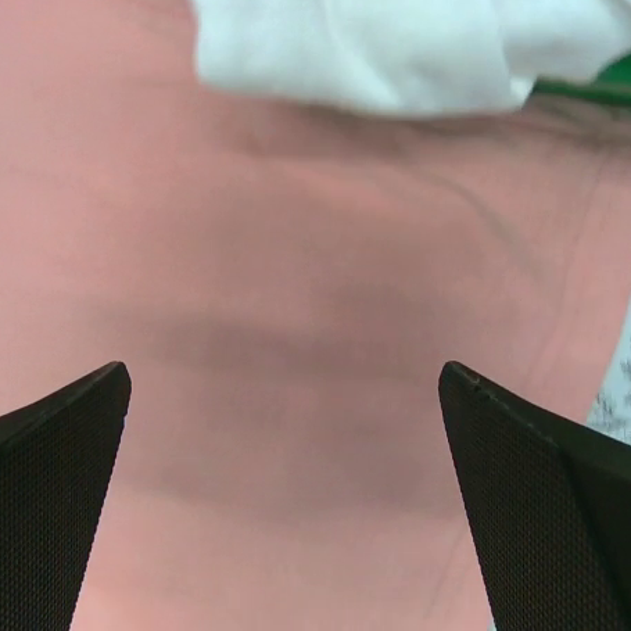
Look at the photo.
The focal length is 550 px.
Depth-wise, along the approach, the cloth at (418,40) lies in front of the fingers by 32 mm.
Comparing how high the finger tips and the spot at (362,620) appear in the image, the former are higher.
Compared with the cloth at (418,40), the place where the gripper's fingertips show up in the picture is lower.
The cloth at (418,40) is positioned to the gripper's right.
